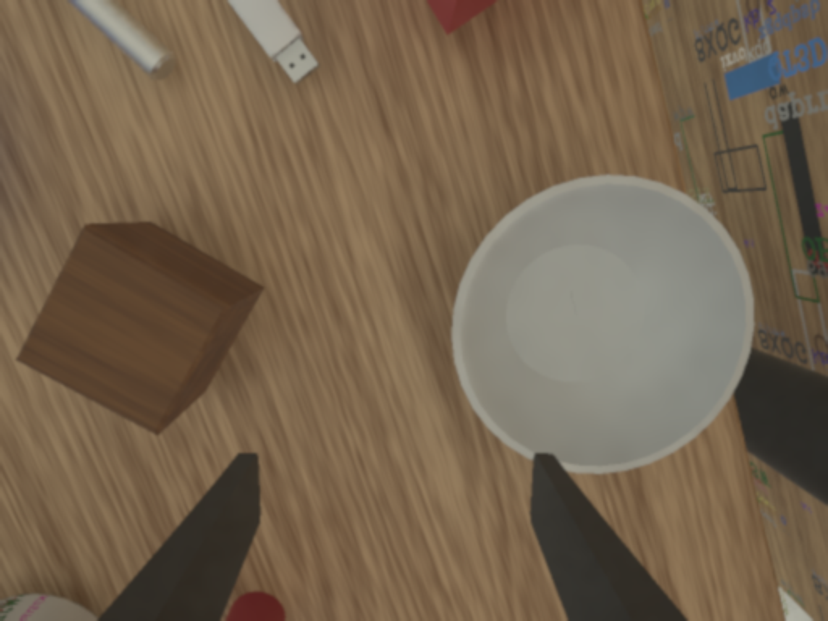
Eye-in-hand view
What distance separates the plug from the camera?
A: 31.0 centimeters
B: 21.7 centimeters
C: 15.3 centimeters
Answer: B
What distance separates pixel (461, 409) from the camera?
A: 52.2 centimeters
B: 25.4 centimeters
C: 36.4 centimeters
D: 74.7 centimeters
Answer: B
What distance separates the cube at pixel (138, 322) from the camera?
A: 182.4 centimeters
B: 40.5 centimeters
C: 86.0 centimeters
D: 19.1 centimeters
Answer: D
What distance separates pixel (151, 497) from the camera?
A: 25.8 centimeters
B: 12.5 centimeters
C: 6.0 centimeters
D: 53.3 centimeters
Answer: A
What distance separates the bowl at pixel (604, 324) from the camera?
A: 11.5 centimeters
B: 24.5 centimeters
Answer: B
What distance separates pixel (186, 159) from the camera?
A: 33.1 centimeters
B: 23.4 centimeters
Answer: B
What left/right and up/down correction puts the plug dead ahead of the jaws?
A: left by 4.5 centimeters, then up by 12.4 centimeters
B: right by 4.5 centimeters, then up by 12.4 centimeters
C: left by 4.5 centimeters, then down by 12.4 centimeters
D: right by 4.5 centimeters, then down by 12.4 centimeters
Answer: A
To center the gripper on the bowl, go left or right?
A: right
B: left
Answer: A
